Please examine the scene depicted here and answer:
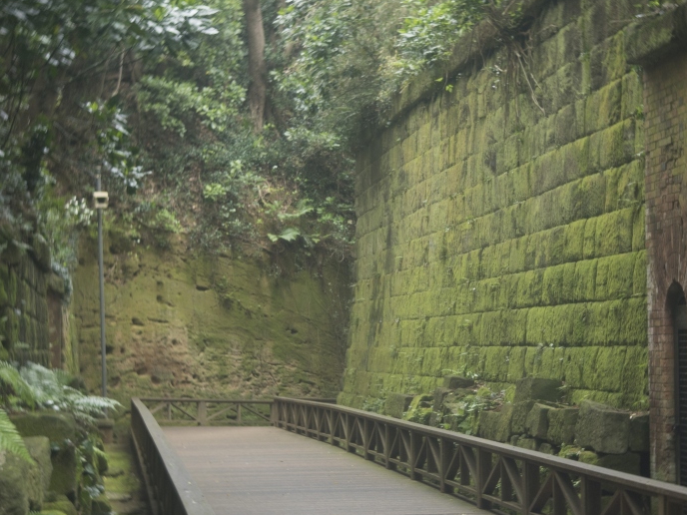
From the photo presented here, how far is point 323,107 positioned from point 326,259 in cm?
387

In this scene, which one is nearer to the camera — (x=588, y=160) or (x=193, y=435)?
(x=588, y=160)

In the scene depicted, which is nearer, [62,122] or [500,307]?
[62,122]

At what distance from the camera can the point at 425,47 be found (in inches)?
655

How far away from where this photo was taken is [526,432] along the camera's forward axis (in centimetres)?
1055

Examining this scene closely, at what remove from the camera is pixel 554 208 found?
1196 cm

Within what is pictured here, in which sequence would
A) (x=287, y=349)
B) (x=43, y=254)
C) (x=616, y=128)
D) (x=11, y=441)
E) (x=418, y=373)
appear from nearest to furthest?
(x=11, y=441)
(x=616, y=128)
(x=43, y=254)
(x=418, y=373)
(x=287, y=349)

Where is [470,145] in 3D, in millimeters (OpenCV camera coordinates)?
(1651, -1456, 15033)

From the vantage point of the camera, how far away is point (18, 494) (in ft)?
15.4

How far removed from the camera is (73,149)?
12.8 m

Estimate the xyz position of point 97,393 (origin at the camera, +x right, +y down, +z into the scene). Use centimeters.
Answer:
(-432, 240, 2086)

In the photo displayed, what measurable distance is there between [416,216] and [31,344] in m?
7.65

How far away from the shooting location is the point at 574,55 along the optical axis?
1141 centimetres

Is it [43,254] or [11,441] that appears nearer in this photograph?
[11,441]

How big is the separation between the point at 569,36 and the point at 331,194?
1277 cm

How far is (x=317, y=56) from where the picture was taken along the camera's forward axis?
65.2 feet

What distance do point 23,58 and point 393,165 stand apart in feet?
38.3

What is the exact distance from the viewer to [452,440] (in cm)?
1043

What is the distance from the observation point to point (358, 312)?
69.7 feet

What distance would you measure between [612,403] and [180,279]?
44.4ft

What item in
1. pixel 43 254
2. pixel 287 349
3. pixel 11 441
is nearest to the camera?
pixel 11 441

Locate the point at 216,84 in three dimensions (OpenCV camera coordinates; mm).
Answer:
(-2633, -3596, 24313)

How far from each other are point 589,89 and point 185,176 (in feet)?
43.9
